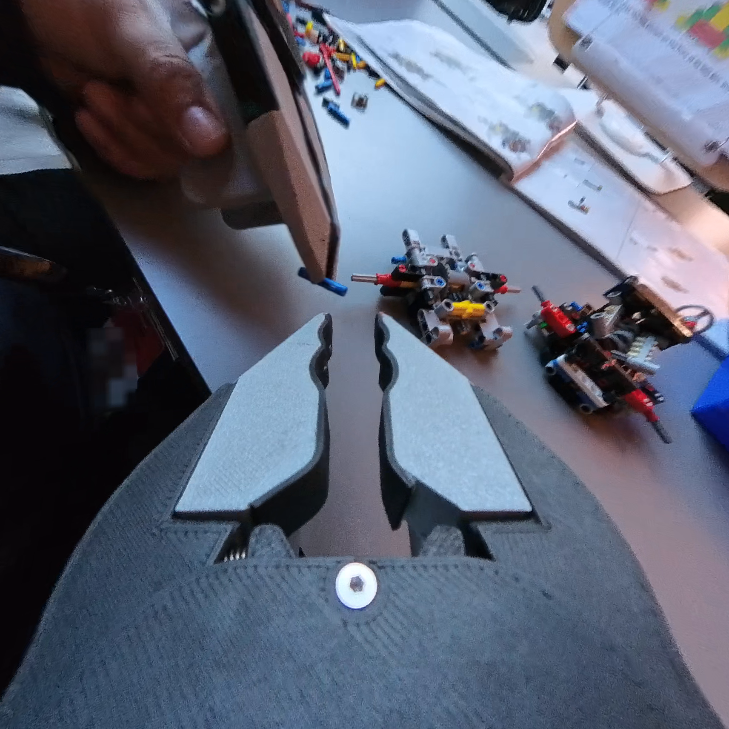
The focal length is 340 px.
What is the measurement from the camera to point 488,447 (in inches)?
3.10

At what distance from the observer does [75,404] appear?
19.0cm

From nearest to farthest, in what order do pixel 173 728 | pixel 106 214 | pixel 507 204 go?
pixel 173 728 < pixel 106 214 < pixel 507 204

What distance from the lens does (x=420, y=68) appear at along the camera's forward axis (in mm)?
384

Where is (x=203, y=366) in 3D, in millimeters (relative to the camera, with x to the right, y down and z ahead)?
(-78, 0, 163)

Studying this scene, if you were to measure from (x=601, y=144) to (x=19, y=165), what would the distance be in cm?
135.8

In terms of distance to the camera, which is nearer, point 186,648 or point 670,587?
point 186,648

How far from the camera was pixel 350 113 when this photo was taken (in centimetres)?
30.6

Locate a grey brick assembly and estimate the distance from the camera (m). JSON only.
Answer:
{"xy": [454, 291], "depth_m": 0.220}

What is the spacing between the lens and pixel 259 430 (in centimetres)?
8.1

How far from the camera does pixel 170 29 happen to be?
13.0 cm

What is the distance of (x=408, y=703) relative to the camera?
1.64 inches

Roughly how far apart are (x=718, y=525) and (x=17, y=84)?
46.5 cm

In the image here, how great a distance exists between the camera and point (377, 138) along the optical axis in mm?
303

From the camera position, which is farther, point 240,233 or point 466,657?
point 240,233

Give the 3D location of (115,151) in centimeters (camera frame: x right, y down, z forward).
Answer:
(-12.7, -10.9, 16.6)

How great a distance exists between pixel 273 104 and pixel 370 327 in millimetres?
119

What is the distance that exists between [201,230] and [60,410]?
0.403 ft
